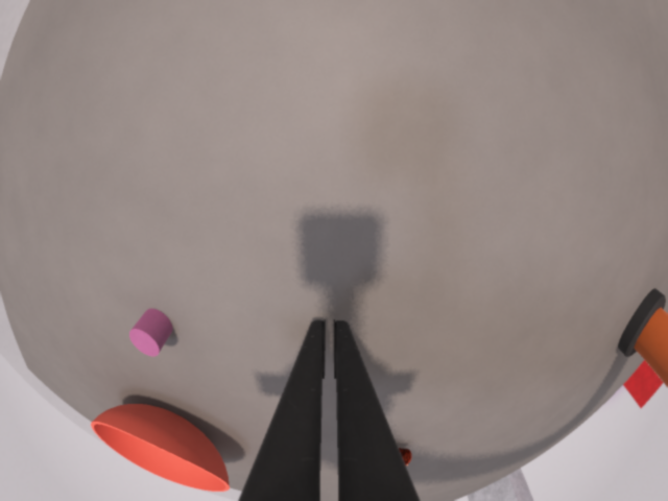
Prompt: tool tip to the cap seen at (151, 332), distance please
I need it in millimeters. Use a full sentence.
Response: Distance from the claw tips to the cap seen at (151, 332) is estimated at 87 mm.

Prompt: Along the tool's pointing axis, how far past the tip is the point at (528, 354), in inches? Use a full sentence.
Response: Only counting the approach direction, the point at (528, 354) is forward of the fingertip plane by 0.4 in.

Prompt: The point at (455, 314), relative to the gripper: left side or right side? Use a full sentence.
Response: Relative to my fingers, the point at (455, 314) is on my right.

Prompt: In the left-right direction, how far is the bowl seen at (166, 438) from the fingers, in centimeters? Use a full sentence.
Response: In the left-right direction, the bowl seen at (166, 438) is displaced from the claw by 10.9 cm to the left.

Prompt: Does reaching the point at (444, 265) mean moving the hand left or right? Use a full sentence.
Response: Relative to my fingers, the point at (444, 265) is on my right.

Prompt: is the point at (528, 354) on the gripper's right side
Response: Yes.

